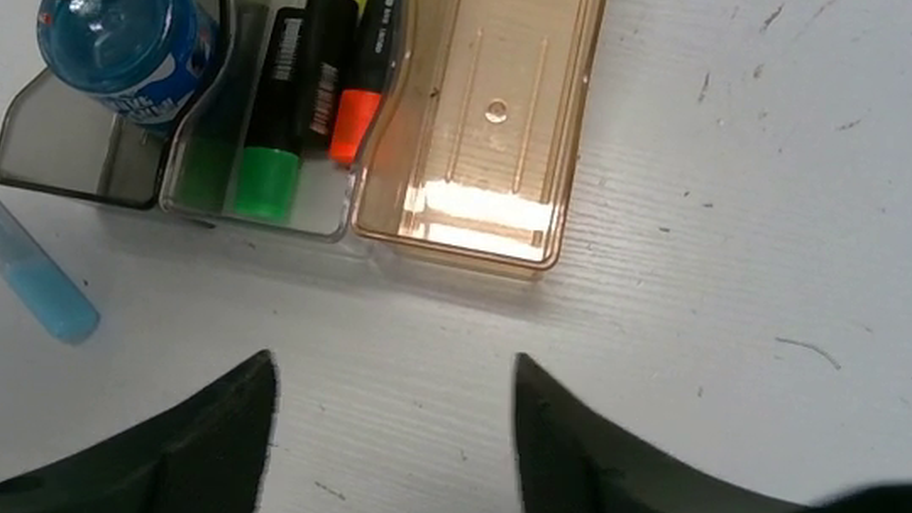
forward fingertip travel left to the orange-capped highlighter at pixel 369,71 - 19.3 centimeters
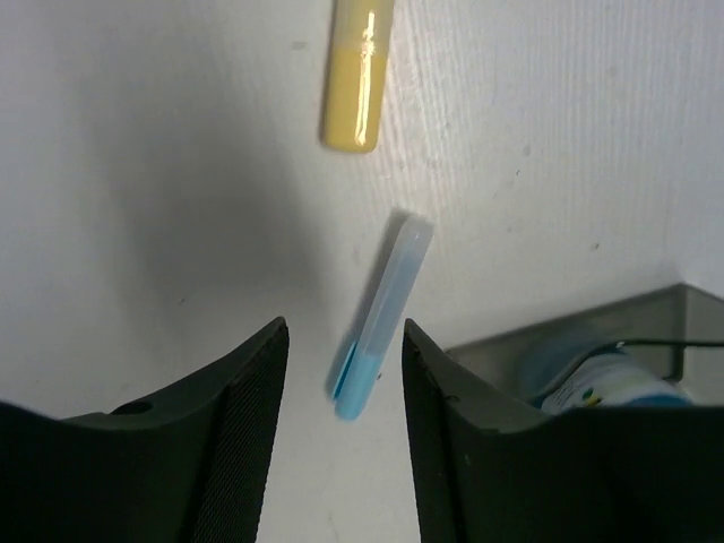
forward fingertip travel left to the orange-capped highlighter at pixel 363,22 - 11.8 centimeters
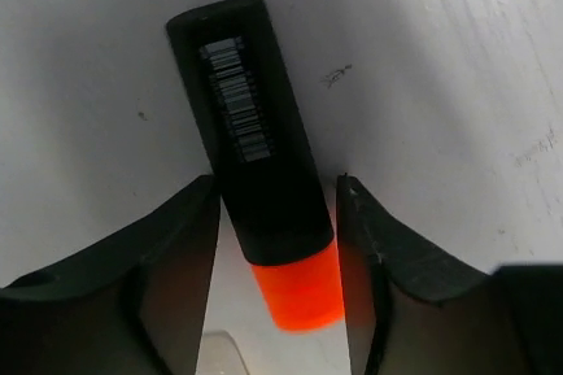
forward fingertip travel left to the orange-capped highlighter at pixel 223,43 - 0.7 centimeters
